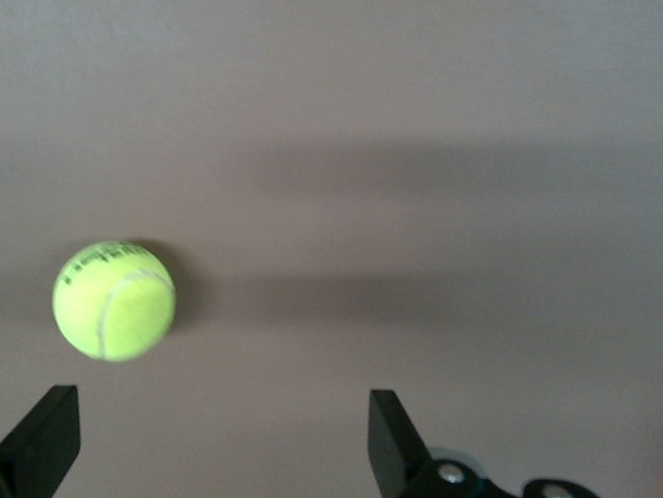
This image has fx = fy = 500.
Let's figure out how wide the tennis ball is. A rough figure will do.
approximately 70 mm
Can you tell how far the tennis ball is from the camera? A rough figure will do.
approximately 279 mm
